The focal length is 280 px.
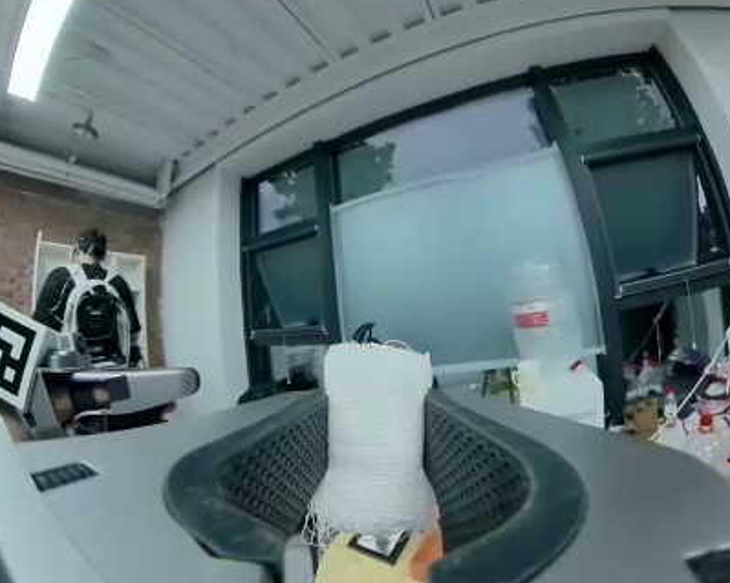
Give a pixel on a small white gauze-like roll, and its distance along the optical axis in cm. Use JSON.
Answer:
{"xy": [374, 441], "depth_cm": 10.8}

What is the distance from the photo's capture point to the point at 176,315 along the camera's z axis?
8.157 feet

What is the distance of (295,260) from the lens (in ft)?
7.22

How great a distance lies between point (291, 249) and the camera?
221.4 cm

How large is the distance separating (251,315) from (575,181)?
258.1 cm

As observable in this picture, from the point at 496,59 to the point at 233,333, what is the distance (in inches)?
110.40

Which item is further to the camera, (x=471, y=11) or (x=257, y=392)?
(x=257, y=392)

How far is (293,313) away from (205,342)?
838 millimetres

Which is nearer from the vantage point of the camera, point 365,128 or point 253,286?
point 365,128

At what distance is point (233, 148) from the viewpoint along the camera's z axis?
2.03 m

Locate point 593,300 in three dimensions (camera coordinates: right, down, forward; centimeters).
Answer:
(126.6, 8.3, 127.0)

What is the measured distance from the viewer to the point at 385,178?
1.86m

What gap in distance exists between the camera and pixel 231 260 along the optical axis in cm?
231.2

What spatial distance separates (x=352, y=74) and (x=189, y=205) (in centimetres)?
200.2

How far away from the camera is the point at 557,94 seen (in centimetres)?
126.2

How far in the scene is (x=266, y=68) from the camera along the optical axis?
4.907ft

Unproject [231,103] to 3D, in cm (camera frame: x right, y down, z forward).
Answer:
(-107.2, -143.7, 176.4)
